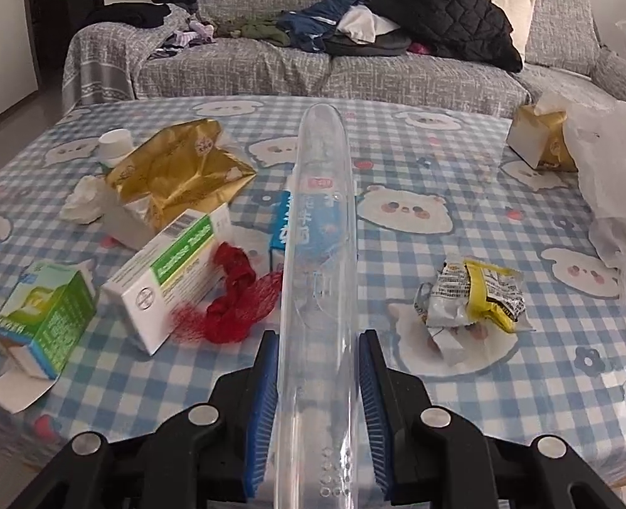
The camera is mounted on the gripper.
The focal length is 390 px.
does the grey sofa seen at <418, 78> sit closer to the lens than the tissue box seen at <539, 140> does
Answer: no
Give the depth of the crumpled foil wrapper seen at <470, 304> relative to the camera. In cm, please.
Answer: 24.8
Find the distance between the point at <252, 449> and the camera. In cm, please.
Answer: 7.2
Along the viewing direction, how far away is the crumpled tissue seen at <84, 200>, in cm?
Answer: 34.2
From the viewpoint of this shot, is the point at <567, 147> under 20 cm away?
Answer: no
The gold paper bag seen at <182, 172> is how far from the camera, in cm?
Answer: 36.9
